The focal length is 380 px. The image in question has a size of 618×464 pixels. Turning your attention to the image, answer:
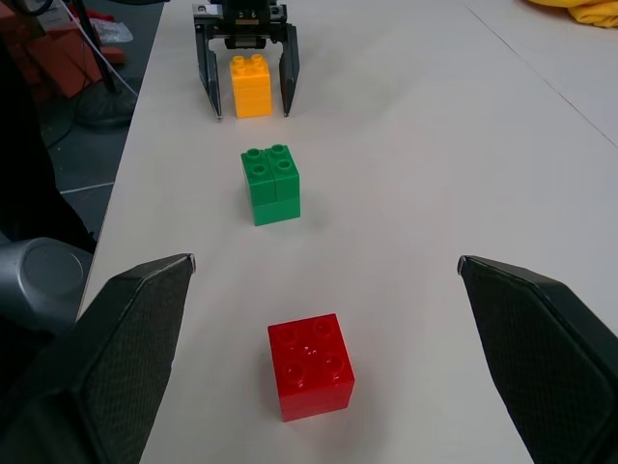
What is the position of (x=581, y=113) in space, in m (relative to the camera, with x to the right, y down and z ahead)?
(0.249, -0.105, 0.339)

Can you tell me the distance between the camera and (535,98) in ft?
1.164

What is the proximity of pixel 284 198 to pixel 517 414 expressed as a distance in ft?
0.591

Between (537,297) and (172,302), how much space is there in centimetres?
7.6

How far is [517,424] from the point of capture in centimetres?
7.5

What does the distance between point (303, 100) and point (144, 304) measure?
0.307 m

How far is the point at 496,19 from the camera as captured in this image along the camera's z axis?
47.5 cm

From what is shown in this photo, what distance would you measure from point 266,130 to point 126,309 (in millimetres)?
271

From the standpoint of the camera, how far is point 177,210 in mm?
258

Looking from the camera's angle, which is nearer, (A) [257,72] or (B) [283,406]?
(B) [283,406]

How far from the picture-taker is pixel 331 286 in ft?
0.714

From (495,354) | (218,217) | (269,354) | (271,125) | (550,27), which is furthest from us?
(550,27)

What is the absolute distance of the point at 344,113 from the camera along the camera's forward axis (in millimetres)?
334

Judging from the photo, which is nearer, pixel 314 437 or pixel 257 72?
pixel 314 437

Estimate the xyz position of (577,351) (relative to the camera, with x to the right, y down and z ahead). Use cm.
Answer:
(4.4, 1.9, 6.0)

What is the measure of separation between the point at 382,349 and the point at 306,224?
0.309 feet

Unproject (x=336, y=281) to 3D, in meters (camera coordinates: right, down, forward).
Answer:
(0.018, 0.029, 0.220)

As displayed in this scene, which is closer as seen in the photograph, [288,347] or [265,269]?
[288,347]

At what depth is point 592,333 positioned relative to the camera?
6.2 cm

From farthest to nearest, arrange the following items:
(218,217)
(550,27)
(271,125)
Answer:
(550,27) > (271,125) > (218,217)

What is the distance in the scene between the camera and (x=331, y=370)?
0.151m

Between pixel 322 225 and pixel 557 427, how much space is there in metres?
0.191

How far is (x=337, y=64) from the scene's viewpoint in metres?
0.388
